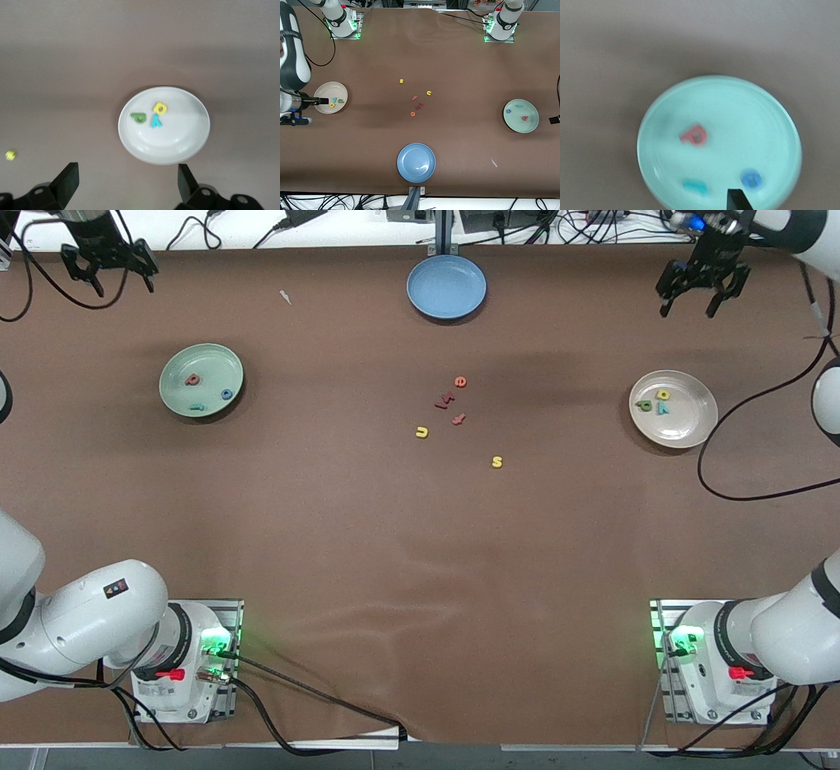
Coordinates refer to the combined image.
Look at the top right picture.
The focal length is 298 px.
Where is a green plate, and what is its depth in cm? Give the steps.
Pixel: (749, 118)
Edge pixels: (640, 170), (796, 130)
Size in the image = sqrt((796 - 640)^2 + (170 - 130)^2) = 161 px
True size: about 19.8 cm
Depth = focal length * true size / size in the image = 298 * 19.8 / 161 = 36.6 cm
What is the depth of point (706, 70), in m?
0.370
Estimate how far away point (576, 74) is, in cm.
39.6
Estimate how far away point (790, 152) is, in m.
0.360
